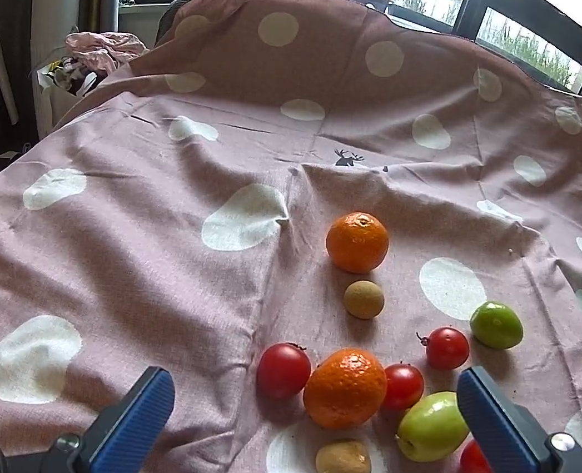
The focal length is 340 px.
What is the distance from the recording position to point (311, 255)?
26.3 cm

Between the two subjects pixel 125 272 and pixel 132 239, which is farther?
pixel 132 239

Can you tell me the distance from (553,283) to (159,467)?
34.3 cm

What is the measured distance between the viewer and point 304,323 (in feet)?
0.705

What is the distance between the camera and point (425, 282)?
266 mm

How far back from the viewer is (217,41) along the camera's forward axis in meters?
0.521

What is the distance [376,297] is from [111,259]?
0.587ft

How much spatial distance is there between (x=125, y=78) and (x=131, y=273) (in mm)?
416

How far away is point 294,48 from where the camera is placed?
1.716ft

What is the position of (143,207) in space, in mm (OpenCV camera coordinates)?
(-124, -27, 266)

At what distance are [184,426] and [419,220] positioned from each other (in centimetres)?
26.4

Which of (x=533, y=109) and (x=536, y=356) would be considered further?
(x=533, y=109)

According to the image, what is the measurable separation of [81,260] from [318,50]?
1.619 ft

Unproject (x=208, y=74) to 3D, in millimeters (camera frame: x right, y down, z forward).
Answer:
(-143, -275, 521)

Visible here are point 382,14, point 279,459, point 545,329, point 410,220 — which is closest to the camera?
point 279,459

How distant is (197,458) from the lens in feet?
0.369

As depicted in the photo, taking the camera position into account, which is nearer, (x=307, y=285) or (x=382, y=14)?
(x=307, y=285)

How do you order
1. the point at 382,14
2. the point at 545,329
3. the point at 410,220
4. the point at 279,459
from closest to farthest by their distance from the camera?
the point at 279,459, the point at 545,329, the point at 410,220, the point at 382,14

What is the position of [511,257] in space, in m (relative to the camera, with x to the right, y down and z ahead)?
(0.226, 0.017, 0.299)

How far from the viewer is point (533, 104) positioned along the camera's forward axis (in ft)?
1.690

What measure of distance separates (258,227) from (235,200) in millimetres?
46

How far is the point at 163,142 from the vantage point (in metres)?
0.363

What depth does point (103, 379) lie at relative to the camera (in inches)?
5.49
